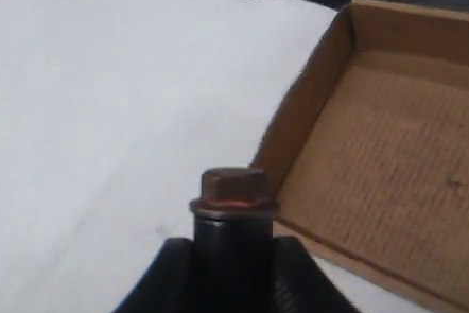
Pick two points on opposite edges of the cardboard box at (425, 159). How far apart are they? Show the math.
Actual span ≈ 14.9 cm
Edges: (403, 295), (450, 12)
Span in pixels = sqrt((450 - 403)^2 + (295 - 12)^2) = 287 px
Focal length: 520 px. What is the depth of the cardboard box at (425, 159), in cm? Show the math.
Distance = focal length * actual span / span in pixels = 520 * 14.9 / 287 = 27.0 cm
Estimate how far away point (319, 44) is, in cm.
30.6
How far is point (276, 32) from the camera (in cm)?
34.6
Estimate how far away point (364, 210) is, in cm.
27.3
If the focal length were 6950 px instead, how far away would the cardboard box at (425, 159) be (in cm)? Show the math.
Distance = focal length * actual span / span in pixels = 6950 * 14.9 / 287 = 360.8 cm
